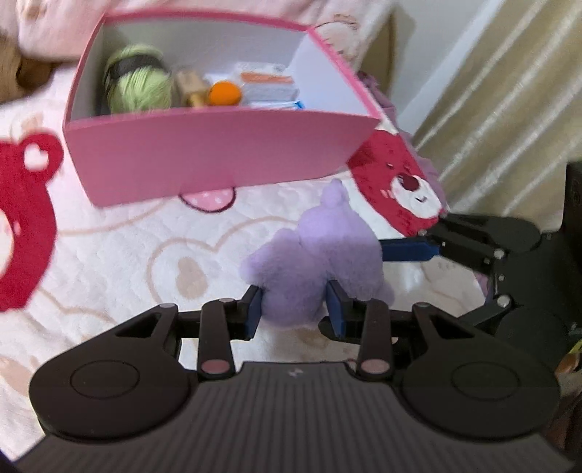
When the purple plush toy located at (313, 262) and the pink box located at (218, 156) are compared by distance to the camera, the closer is the purple plush toy.
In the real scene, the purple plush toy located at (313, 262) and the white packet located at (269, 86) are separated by 275 millimeters, point to point.
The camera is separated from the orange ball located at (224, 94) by 289 millimeters.
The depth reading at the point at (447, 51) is 678 millimeters.
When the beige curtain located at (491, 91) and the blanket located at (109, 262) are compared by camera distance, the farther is the beige curtain.
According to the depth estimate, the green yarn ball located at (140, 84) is 208 millimeters from the camera.
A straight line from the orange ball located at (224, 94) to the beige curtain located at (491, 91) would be 644 millimeters long.
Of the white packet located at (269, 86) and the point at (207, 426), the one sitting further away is the white packet located at (269, 86).
